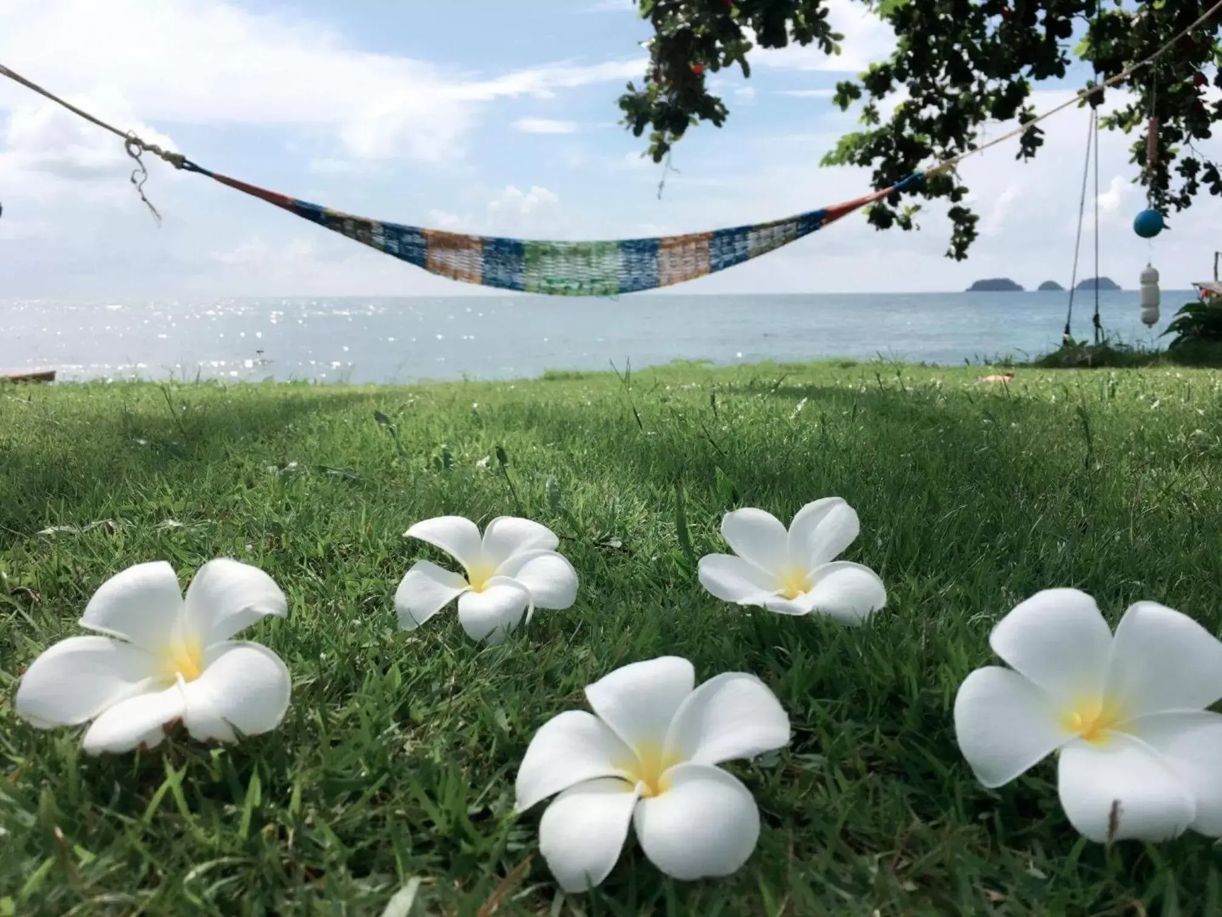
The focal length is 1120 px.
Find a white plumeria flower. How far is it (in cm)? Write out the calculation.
Position in the image: (651, 772)
Edge pixels: (539, 828), (781, 708)
Size in the image = √((781 − 539)² + (828 − 708)²) = 270 px
Physical size ≈ 6.7 cm
Depth = focal length × physical size / size in the image = 1120 × 6.7 / 270 = 27.8 cm
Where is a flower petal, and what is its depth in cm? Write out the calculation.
Position in the image: (81, 680)
Edge pixels: (14, 705), (150, 655)
Size in the image = √((150 − 14)² + (705 − 655)²) = 145 px
Physical size ≈ 4.0 cm
Depth = focal length × physical size / size in the image = 1120 × 4.0 / 145 = 30.9 cm
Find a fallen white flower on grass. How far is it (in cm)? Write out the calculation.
Position in the image: (164, 660)
Edge pixels: (15, 702), (286, 614)
Size in the image = √((286 − 15)² + (702 − 614)²) = 285 px
Physical size ≈ 7.9 cm
Depth = focal length × physical size / size in the image = 1120 × 7.9 / 285 = 31.0 cm
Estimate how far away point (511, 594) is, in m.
0.359
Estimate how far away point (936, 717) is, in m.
0.335
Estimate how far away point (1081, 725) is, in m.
0.286
